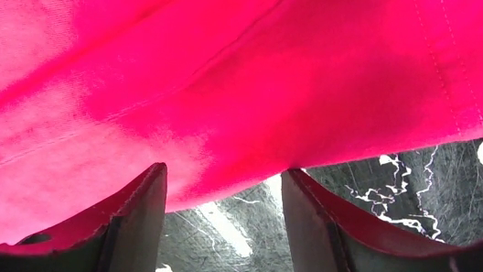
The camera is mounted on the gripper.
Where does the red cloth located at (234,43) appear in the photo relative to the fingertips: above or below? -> above
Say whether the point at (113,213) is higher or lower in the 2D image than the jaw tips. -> lower
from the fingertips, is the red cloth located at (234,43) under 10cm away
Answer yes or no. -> yes
